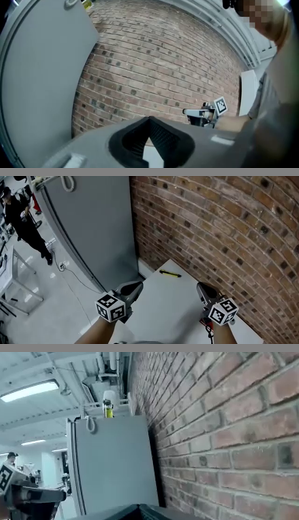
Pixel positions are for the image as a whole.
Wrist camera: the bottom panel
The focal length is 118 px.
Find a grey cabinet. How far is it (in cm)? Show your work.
Pixel: (114, 460)
Opposite edges: (68, 468), (151, 457)
Apparent span = √((151 - 68)² + (468 - 457)²) = 84 px
True span ≈ 55.4 cm
Depth = focal length · true span / apparent span = 118 · 55.4 / 84 = 77.8 cm
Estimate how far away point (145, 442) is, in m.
0.810
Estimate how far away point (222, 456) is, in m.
0.301
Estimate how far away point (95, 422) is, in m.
0.750
